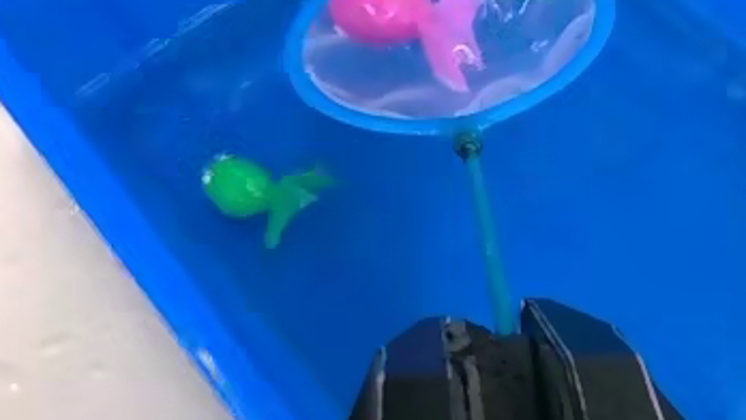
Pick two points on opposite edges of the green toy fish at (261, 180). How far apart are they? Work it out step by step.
Physical size: about 2.6 cm
Opposite edges: (235, 157), (297, 212)
Apparent size = sqrt((297 - 235)^2 + (212 - 157)^2) = 83 px
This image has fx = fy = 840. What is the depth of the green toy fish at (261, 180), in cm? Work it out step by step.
Depth = focal length * physical size / apparent size = 840 * 2.6 / 83 = 26.3 cm
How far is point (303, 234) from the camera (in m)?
0.25
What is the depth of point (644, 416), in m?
0.07
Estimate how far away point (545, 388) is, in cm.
7.3
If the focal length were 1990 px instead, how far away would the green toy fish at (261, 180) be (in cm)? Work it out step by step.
Depth = focal length * physical size / apparent size = 1990 * 2.6 / 83 = 62.3 cm
